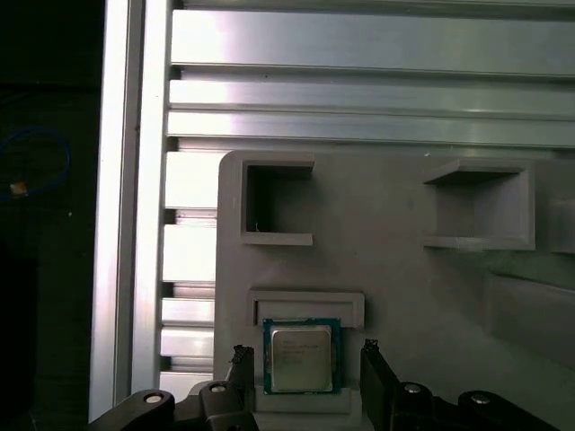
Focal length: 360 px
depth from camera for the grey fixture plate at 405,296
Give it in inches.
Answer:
7.3 in
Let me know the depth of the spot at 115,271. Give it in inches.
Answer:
7.6 in
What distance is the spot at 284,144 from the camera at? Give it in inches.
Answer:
7.7 in
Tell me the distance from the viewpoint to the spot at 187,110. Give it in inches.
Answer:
7.8 in
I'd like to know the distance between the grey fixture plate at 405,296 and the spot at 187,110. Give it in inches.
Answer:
6.1 in
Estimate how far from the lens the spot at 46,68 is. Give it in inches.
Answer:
42.0 in
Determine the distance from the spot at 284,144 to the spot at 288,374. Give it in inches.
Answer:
4.7 in
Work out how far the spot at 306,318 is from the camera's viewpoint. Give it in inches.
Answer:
6.9 in
